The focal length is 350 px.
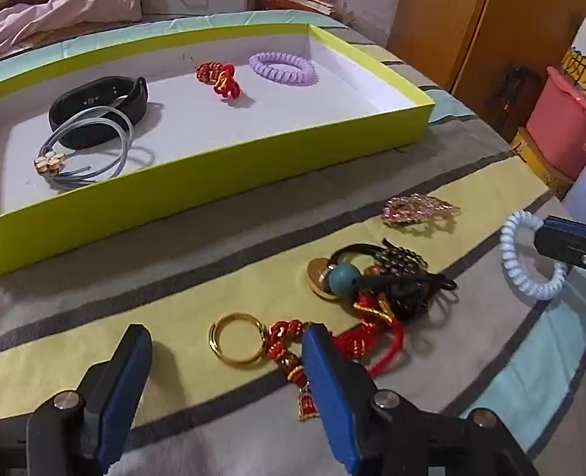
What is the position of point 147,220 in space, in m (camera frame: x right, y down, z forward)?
(-0.064, -0.008, 0.145)

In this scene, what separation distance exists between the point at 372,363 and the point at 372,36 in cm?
169.1

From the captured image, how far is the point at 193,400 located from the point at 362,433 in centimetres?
6.4

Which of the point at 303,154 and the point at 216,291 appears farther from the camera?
the point at 303,154

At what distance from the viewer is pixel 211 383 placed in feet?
0.371

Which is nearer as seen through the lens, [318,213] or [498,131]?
[318,213]

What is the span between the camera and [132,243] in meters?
0.140

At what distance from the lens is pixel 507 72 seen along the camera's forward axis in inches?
29.44

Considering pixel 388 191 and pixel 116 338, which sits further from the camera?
pixel 388 191

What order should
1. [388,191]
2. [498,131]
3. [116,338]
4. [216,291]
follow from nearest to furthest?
[116,338]
[216,291]
[388,191]
[498,131]

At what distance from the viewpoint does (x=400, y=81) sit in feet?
0.760

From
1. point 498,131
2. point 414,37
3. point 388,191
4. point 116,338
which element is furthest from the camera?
point 414,37

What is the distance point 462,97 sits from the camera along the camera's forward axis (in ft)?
2.753

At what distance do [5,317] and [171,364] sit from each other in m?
0.074

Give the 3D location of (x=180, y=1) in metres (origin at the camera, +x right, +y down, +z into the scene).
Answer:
(-0.348, -0.823, 0.959)

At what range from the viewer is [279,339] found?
0.128 meters

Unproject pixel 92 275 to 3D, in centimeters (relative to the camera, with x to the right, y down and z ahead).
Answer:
(-8.2, 1.6, 12.7)

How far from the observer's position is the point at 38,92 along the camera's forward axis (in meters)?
0.183

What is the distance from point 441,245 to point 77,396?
0.178 metres

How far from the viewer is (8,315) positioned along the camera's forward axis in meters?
0.104

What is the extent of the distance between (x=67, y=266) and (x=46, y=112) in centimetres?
14.0

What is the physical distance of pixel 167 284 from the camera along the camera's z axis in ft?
0.436

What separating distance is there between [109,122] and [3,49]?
2.410 ft
